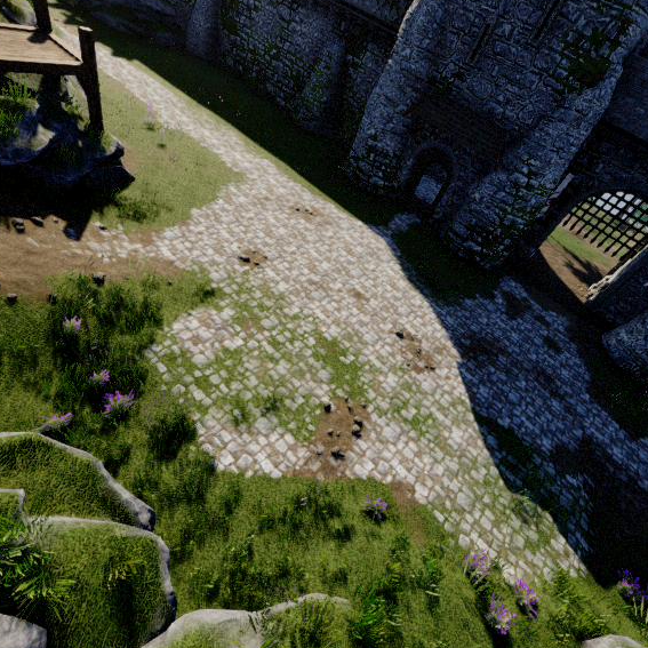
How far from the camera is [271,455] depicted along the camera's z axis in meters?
9.68

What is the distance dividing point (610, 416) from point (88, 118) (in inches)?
990

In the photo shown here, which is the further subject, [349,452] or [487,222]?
[487,222]

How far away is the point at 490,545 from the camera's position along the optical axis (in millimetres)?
9780

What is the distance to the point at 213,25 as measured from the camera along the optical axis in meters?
31.1

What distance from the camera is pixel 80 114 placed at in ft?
47.7

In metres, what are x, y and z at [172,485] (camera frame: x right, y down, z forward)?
(-3.53, 3.76, 8.51)

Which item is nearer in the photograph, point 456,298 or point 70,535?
point 70,535

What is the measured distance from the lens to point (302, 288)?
14788mm

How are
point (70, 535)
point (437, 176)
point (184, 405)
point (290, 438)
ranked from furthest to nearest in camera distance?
point (437, 176) → point (290, 438) → point (184, 405) → point (70, 535)

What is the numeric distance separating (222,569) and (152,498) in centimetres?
218

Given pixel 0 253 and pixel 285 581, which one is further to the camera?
pixel 0 253

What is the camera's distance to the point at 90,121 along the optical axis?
1456 centimetres

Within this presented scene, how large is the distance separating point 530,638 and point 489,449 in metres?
5.08

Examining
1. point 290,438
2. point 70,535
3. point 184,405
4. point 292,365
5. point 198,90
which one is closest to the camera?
point 70,535

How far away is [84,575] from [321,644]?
14.3 feet

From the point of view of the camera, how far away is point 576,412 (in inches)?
604

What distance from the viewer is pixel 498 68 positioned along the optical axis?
18137 millimetres

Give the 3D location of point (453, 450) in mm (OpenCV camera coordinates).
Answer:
(4150, 4073, 11573)

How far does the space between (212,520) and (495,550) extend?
24.7ft

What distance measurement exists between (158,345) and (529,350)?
639 inches

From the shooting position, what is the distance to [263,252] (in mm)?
15630

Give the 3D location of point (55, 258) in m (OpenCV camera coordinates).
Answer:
(-7.89, -1.91, 10.94)
